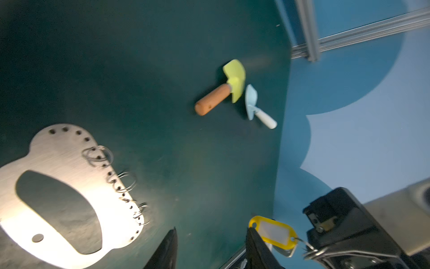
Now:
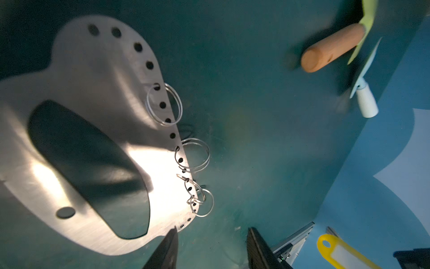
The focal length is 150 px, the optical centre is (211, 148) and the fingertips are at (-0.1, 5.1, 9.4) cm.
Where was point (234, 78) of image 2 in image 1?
[148, 131]
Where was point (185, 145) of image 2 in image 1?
[121, 177]
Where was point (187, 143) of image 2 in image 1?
[122, 176]
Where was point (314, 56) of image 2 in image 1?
[200, 107]
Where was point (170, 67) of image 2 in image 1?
[103, 136]
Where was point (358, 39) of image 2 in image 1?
[227, 91]
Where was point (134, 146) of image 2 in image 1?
[83, 185]
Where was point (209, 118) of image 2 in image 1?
[136, 158]
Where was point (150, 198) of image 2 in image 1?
[99, 220]
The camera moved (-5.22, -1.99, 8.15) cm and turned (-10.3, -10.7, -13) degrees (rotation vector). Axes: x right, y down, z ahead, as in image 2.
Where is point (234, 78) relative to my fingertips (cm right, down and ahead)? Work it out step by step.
Same point in image 1: (148, 131)
Lens distortion: small
Corrected for the turn = (148, 131) rotated by (10.3, 10.7, 13) degrees = (185, 94)
Parallax in x = 185 − 234 = -49 px
Pixels from centre = 185 − 211 = -26 px
Depth = (focal length × move right − pixels from centre × move ahead) ÷ parallax = (150 × (-5.22) − (-26) × 8.15) ÷ (-49) = (-783 − (-211.9)) ÷ (-49) = -571.1 ÷ (-49) = 11.7 cm
Right of the camera ≈ 1.8 cm
Down from the camera ≈ -5.1 cm
Offset = (right, down, depth) − fingertips = (1.8, -5.1, 11.7) − (-0.1, 5.1, 9.4) = (1.9, -10.2, 2.3) cm
Would the fingertips close on that exact spot? no
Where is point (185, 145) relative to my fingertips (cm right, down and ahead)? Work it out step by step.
Same point in image 1: (121, 177)
Lens distortion: small
Corrected for the turn = (121, 177) rotated by (10.3, 10.7, 13) degrees = (155, 133)
Parallax in x = 155 − 185 = -30 px
Pixels from centre = 155 − 211 = -56 px
Depth = (focal length × move right − pixels from centre × move ahead) ÷ parallax = (150 × (-5.22) − (-56) × 8.15) ÷ (-30) = (-783 − (-456.4)) ÷ (-30) = -326.6 ÷ (-30) = 10.9 cm
Right of the camera = (x − centre x) × depth ÷ focal length = (185 − 211) × 10.9 ÷ 150 = -1.9 cm
Down from the camera = (y − centre y) × depth ÷ focal length = (145 − 148) × 10.9 ÷ 150 = -0.2 cm
Offset = (right, down, depth) − fingertips = (-1.9, -0.2, 10.9) − (-0.1, 5.1, 9.4) = (-1.8, -5.3, 1.5) cm
Would the fingertips close on that exact spot? no
